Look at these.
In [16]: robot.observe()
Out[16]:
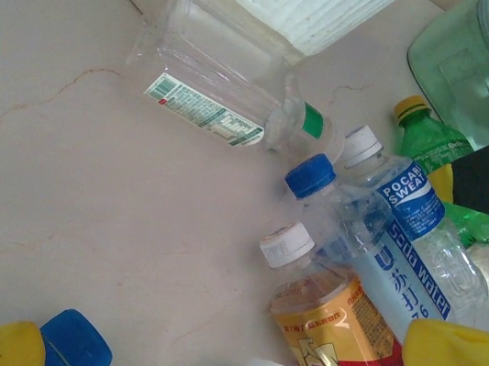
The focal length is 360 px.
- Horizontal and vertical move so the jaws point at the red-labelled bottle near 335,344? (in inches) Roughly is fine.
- Move 3 inches right and 3 inches down to align with the red-labelled bottle near 335,344.
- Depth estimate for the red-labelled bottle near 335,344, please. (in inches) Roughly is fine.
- That's 8 inches.
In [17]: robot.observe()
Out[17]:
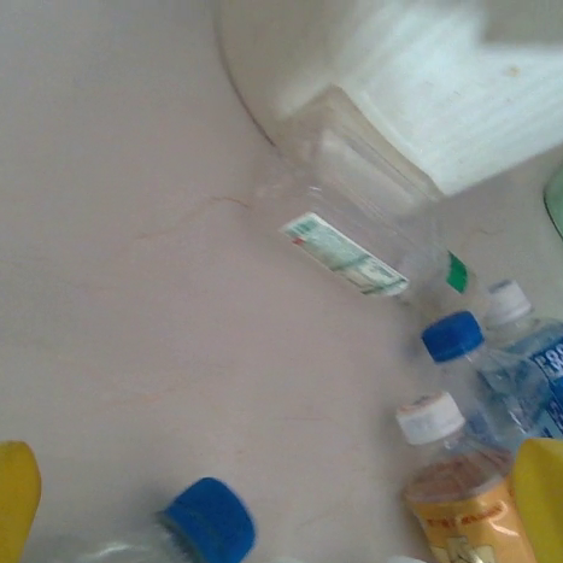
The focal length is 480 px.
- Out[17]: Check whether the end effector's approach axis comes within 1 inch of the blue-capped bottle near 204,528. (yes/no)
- No
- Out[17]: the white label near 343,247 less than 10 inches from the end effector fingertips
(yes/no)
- Yes
